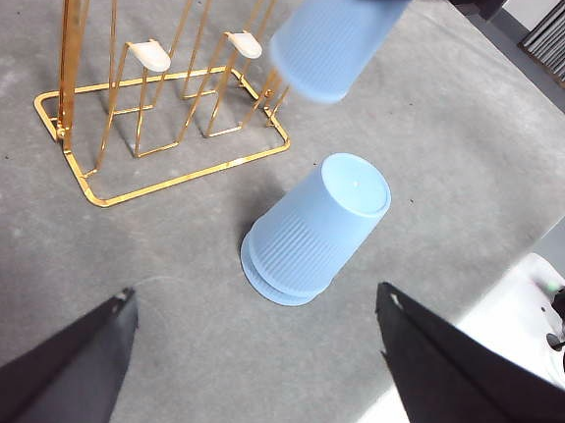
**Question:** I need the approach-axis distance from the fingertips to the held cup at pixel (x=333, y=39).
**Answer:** 19.4 centimeters

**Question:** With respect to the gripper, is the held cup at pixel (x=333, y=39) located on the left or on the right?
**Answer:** right

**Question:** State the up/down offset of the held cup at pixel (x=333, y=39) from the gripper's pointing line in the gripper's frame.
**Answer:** up: 6.2 centimeters

